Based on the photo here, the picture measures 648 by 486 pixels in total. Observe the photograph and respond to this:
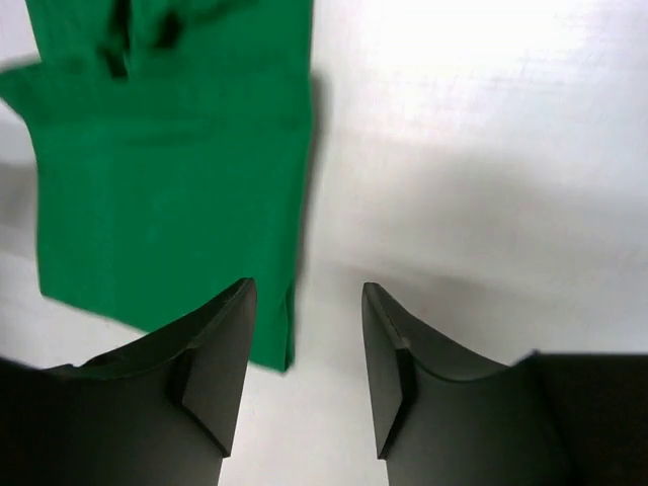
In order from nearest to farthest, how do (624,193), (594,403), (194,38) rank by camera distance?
(594,403) < (624,193) < (194,38)

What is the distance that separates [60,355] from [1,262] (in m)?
0.105

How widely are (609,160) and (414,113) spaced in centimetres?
8.5

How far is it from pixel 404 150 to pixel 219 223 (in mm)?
122

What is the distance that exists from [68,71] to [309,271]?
0.213 meters

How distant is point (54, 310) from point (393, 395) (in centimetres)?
37.8

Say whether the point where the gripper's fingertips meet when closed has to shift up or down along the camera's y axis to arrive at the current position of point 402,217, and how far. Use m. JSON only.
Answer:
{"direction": "up", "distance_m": 0.033}

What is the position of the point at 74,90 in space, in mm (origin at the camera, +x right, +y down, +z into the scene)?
(-170, -108, 266)

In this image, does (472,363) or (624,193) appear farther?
(624,193)

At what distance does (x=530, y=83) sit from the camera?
168 mm

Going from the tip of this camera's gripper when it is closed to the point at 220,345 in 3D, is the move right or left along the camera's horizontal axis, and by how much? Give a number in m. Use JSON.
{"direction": "left", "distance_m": 0.021}

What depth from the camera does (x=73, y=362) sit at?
370 millimetres

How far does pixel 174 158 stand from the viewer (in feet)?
0.825

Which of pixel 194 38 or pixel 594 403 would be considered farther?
pixel 194 38

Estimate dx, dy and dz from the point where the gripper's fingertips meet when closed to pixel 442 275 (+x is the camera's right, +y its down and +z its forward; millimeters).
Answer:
(68, -3, 56)

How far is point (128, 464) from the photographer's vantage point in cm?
6.3

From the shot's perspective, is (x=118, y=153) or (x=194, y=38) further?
(x=118, y=153)

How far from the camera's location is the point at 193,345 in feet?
0.289

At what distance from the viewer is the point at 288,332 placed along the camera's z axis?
256 mm

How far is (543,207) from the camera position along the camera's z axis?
0.587 feet

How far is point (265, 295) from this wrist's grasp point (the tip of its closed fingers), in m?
0.107

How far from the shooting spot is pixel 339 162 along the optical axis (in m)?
0.212

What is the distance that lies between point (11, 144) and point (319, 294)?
0.948ft

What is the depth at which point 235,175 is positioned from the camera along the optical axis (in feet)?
0.775

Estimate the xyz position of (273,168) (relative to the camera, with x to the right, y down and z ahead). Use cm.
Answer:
(-2.9, -4.6, 22.6)

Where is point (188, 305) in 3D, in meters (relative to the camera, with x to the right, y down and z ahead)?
(-0.095, 0.039, 0.276)

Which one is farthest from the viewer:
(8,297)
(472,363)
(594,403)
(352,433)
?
(8,297)
